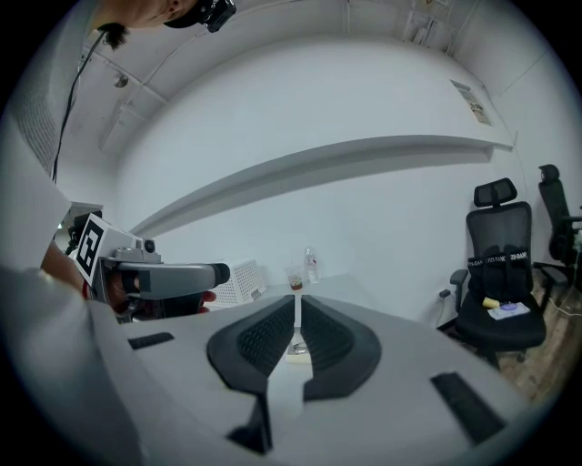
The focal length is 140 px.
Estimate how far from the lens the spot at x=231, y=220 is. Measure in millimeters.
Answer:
About 913 mm from the camera.
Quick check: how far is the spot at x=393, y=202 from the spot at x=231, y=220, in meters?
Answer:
About 1.074 m apart.
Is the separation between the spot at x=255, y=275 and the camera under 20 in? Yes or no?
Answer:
no
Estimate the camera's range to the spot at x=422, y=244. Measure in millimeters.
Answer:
It's about 699 mm away.
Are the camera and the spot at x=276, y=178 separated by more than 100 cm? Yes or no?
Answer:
no
